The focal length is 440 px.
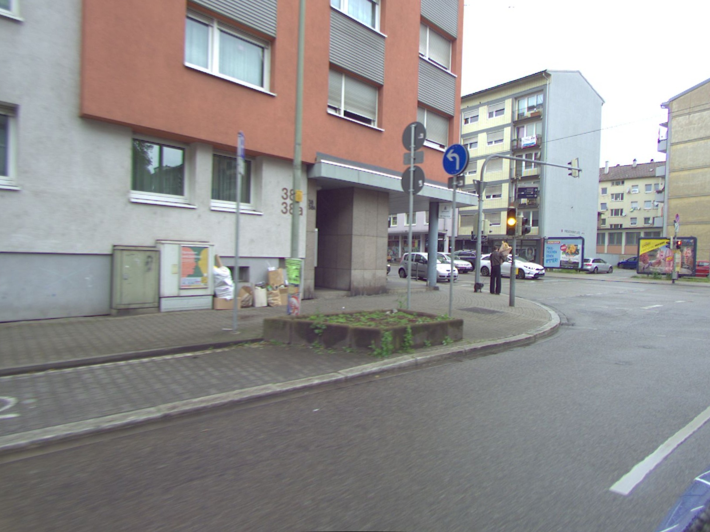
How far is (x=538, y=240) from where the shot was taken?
1665 inches

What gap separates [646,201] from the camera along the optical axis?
78932mm

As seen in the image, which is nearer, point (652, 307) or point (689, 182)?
point (652, 307)

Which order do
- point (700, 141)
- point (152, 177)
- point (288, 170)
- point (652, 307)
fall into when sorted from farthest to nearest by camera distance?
point (700, 141), point (652, 307), point (288, 170), point (152, 177)

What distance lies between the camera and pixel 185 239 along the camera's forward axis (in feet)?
31.4

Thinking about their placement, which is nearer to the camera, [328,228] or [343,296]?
[343,296]

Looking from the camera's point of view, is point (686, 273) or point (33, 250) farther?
point (686, 273)

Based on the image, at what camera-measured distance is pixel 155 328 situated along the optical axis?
286 inches

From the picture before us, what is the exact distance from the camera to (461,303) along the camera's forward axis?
12.5 metres

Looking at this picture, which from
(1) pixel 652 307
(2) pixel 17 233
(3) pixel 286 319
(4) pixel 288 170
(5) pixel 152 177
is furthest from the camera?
(1) pixel 652 307

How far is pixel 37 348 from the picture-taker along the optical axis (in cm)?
579

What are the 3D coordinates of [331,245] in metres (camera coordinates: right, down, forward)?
(-0.74, -0.61, 13.85)

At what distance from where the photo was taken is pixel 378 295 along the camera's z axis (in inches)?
535

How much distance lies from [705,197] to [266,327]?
53.7 meters

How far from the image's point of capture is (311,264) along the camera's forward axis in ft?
39.8

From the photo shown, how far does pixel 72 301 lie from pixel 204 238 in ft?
9.26

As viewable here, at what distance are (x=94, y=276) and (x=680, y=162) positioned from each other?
5633 centimetres

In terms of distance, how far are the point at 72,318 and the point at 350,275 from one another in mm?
7247

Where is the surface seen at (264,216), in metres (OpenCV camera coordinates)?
(-2.25, -1.20, 10.96)

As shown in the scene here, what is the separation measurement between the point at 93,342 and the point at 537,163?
43150 mm

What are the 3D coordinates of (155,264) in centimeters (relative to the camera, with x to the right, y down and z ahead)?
(-402, -2, 890)

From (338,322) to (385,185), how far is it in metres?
7.23

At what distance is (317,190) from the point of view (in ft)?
46.9
